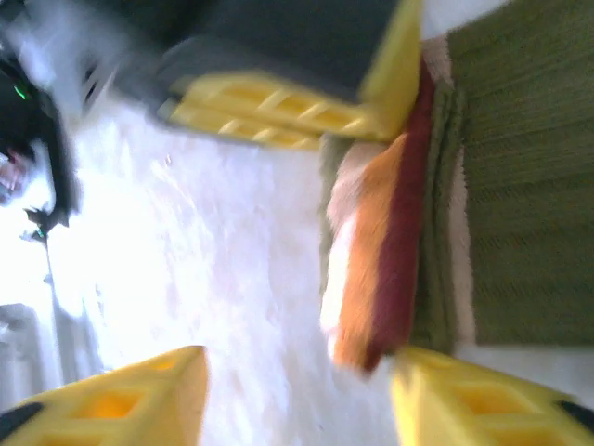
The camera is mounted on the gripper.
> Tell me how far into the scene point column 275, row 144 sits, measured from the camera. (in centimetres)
The depth is 12.3 cm.
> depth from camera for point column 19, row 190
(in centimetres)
Depth: 28.0 cm.
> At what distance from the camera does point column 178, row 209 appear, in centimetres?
Point column 178, row 209 sits about 18.3 cm away.
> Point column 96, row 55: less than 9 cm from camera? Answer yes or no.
yes
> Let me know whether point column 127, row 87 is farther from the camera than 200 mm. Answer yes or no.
no
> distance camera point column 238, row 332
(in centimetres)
15.4 cm, roughly.
